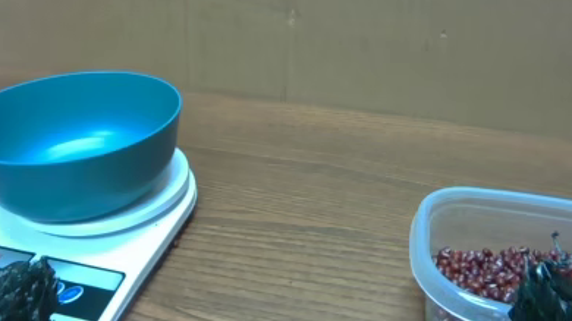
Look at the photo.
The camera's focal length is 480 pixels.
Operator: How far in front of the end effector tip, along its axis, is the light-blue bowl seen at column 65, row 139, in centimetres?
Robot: 31.4 cm.
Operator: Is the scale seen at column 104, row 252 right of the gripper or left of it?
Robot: Left.
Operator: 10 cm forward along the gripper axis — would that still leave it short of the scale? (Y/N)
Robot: Y.
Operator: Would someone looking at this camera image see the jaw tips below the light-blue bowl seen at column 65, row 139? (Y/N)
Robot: Y.
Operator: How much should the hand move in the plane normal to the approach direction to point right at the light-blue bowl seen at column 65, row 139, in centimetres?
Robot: Left by 20.7 cm, down by 13.2 cm.
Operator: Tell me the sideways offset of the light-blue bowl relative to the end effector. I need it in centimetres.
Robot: Left by 20.7 cm.
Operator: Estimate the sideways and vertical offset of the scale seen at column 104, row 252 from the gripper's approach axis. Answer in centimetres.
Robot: Left by 13.2 cm, down by 16.0 cm.
